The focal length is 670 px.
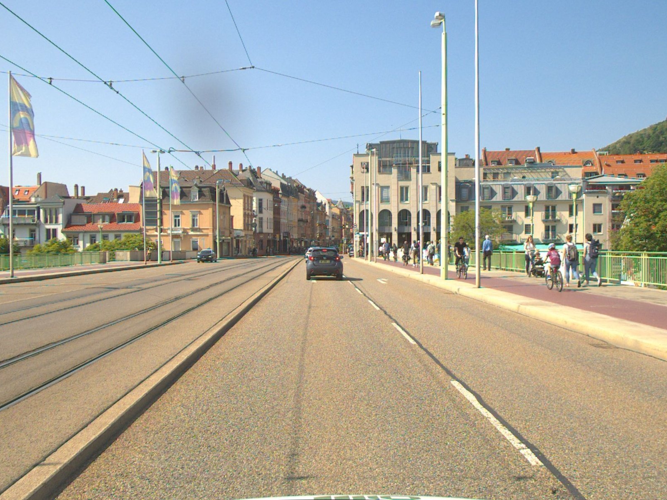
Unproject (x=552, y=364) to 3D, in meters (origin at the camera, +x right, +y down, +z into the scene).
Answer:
(2.88, 1.44, 8.88)

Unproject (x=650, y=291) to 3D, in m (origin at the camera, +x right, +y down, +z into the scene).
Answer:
(8.70, 1.10, 18.53)

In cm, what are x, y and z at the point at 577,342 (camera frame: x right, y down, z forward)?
(399, 144, 1100)

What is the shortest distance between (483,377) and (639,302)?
9021 millimetres

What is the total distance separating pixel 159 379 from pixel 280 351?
2.86 metres

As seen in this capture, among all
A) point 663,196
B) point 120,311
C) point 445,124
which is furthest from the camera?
point 663,196

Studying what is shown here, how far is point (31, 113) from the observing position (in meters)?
34.5

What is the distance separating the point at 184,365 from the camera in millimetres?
8191

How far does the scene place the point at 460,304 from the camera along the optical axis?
18.2 meters

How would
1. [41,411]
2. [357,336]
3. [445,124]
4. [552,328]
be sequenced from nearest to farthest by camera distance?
[41,411]
[357,336]
[552,328]
[445,124]

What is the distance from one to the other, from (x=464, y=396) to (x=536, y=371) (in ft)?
6.24

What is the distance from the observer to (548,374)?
26.8ft

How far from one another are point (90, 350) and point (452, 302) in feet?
38.3

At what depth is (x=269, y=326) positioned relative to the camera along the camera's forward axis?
12.8 meters

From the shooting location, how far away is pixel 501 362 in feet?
29.4

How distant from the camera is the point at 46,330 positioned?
11644mm

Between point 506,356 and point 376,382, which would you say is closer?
point 376,382

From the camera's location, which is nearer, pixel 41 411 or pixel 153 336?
pixel 41 411

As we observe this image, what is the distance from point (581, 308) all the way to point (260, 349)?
783 centimetres

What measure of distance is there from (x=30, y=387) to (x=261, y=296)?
12.9 m

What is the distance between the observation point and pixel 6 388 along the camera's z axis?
22.8ft

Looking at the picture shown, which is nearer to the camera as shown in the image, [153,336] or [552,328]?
[153,336]

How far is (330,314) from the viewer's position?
49.9ft
